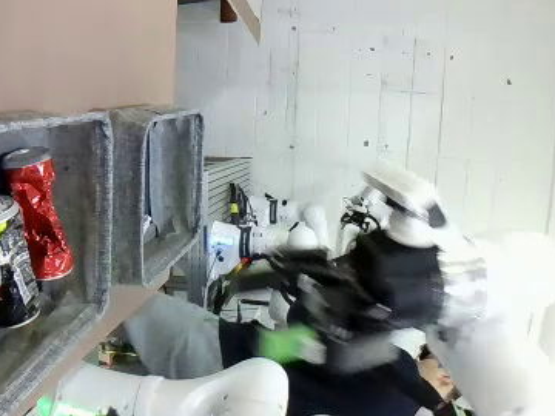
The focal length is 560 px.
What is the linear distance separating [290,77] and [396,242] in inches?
123.79

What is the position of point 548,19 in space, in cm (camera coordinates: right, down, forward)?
(174.1, -125.7, 320.4)

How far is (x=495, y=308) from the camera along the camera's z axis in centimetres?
50.2

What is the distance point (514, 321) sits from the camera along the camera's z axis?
0.520 metres

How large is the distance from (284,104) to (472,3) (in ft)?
4.540

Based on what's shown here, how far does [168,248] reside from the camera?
87.2 cm

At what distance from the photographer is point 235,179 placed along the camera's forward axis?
2.490 metres

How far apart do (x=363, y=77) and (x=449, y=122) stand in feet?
1.989

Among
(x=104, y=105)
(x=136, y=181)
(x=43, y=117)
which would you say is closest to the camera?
(x=43, y=117)

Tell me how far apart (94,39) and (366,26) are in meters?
2.986

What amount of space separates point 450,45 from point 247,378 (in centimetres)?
299.6

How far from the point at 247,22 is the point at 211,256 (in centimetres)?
121.8

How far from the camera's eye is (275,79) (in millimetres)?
3516

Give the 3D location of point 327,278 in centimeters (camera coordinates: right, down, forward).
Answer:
(4.3, 5.9, 47.3)

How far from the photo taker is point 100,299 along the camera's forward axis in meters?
0.590

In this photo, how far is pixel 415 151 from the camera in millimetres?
3453

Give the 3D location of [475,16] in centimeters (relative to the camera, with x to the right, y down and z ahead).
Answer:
(125.6, -124.1, 328.8)

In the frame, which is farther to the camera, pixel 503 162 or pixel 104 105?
pixel 503 162

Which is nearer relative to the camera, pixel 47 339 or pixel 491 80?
pixel 47 339

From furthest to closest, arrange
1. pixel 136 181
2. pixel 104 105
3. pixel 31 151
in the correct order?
pixel 104 105, pixel 136 181, pixel 31 151

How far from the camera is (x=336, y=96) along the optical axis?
11.423 feet

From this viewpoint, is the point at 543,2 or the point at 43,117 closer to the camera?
the point at 43,117

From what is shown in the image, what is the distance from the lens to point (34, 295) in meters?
0.480
